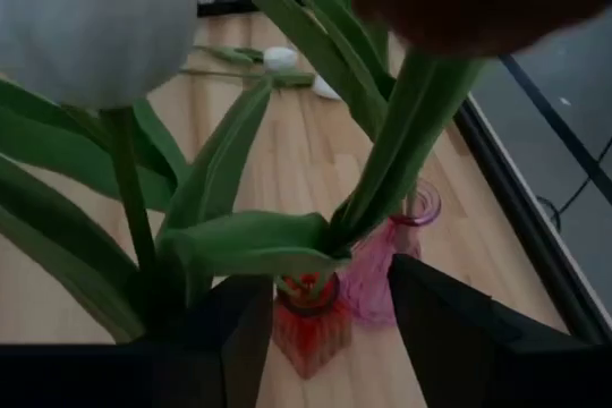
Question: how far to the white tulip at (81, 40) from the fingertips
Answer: About 0.082 m straight-line.

